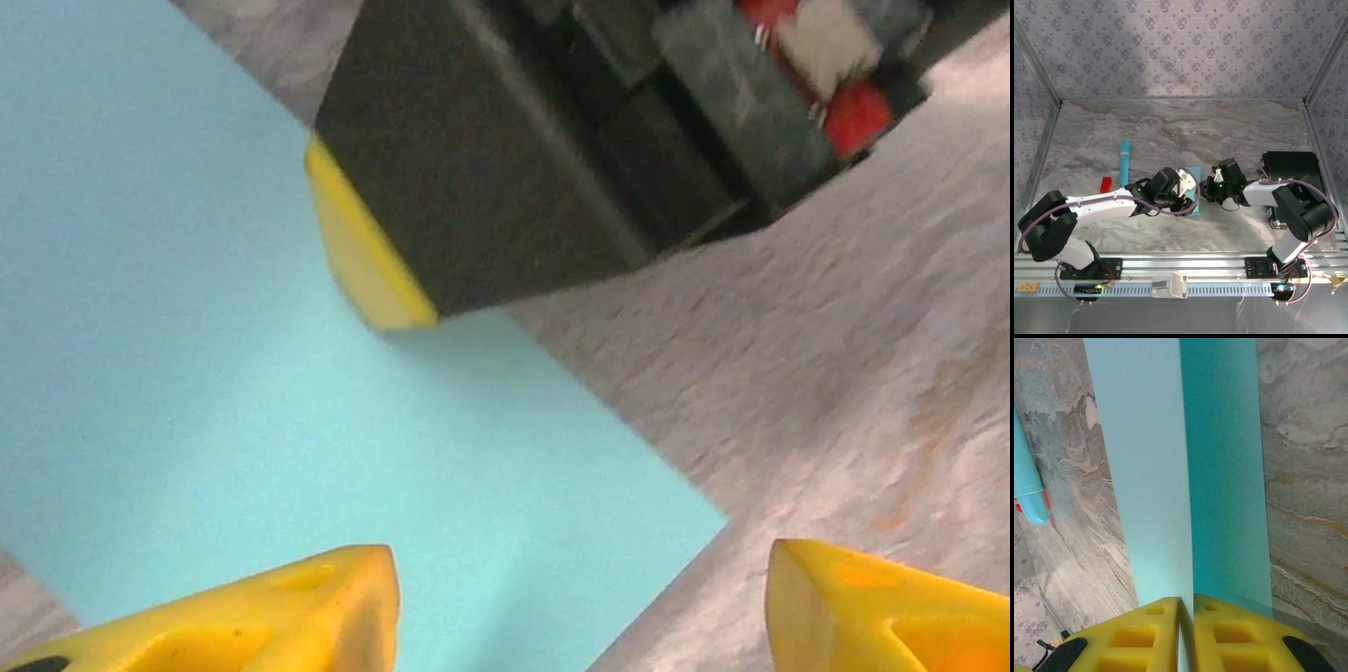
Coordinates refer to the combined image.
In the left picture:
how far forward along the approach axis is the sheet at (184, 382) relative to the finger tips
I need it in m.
0.062 m

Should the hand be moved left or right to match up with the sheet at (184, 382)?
left

